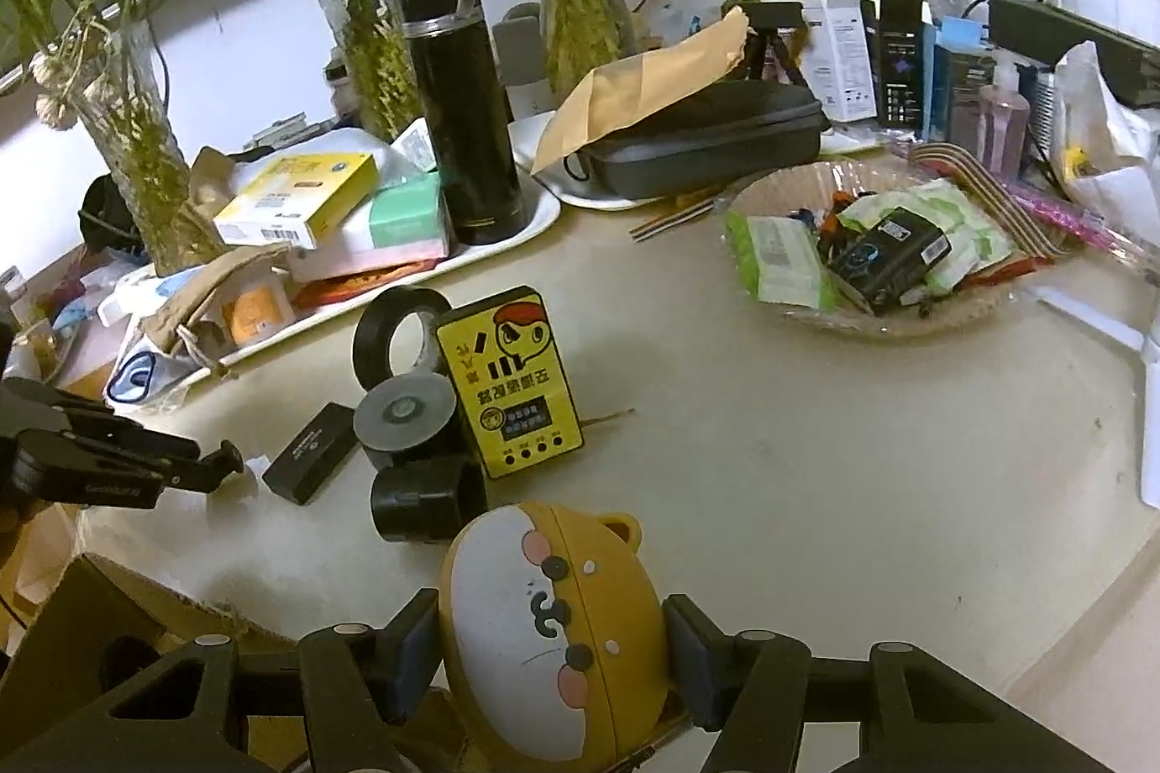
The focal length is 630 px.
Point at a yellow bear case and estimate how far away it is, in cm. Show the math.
Location: (552, 640)
Edge pixels: (444, 650), (664, 629)
Span in the image = √((664 - 444)² + (650 - 629)²) = 221 px
Real span ≈ 4.3 cm
Depth = focal length × real span / span in the image = 630 × 4.3 / 221 = 12.3 cm
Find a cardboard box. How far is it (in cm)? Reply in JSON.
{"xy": [94, 628], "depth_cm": 25.2}
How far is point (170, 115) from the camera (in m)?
0.850
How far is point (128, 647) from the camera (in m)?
0.257
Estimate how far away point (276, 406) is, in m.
0.423
